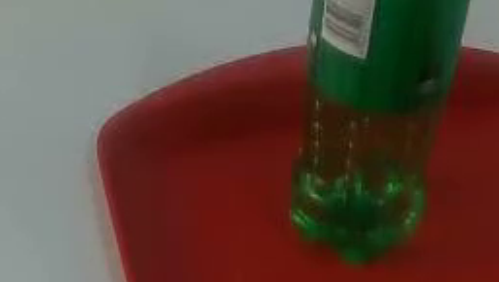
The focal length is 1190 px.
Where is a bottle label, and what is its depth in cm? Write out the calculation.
Location: (383, 43)
Endpoints: (312, 33), (459, 44)
Size in the image = √((459 − 312)² + (44 − 33)²) = 147 px
Physical size ≈ 5.8 cm
Distance = focal length × physical size / size in the image = 1190 × 5.8 / 147 = 47.0 cm
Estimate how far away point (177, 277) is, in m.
0.55
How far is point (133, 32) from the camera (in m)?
0.69
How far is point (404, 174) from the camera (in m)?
0.53
